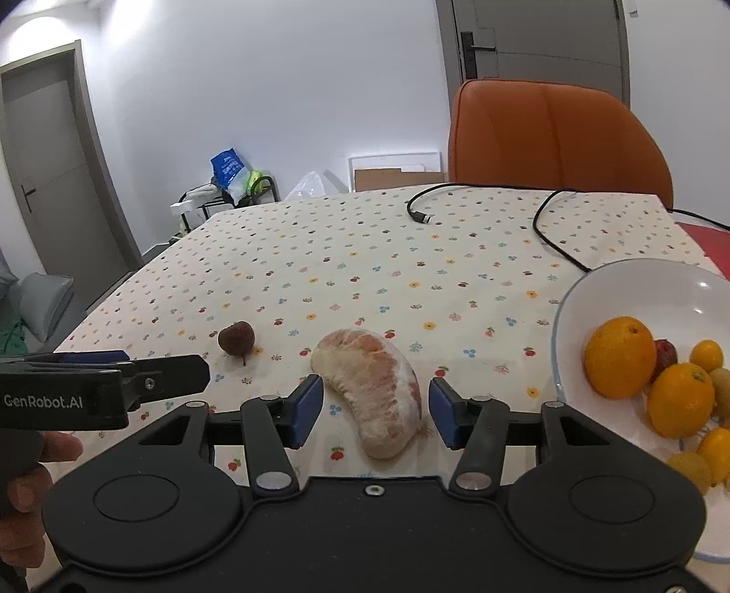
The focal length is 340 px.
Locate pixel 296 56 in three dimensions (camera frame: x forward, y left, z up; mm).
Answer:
(1327, 388, 1206)

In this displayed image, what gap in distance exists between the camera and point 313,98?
1.45m

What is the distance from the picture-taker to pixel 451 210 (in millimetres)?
366

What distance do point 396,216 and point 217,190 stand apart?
1.73 metres

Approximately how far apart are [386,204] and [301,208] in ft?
0.39

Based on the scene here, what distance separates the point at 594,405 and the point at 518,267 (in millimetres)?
147

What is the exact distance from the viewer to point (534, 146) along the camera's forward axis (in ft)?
1.58

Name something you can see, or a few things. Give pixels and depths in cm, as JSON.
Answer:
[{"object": "dark fruit", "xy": [236, 337], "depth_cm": 21.2}, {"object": "white bowl", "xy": [564, 319], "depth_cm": 15.1}, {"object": "peeled pomelo segment", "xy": [379, 388], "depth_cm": 13.5}]

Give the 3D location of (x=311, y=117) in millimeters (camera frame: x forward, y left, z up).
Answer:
(1514, 321, 926)

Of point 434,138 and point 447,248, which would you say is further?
point 434,138

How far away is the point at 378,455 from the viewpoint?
13.9cm

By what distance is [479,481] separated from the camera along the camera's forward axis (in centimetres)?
5.6

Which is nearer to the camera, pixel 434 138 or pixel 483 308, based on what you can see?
pixel 483 308

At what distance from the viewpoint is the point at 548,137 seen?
19.25 inches

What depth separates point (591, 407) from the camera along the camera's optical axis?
13.1cm

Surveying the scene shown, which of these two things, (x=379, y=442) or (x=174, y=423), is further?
(x=379, y=442)

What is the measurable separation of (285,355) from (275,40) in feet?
5.82

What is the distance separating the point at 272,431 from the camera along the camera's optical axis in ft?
0.25
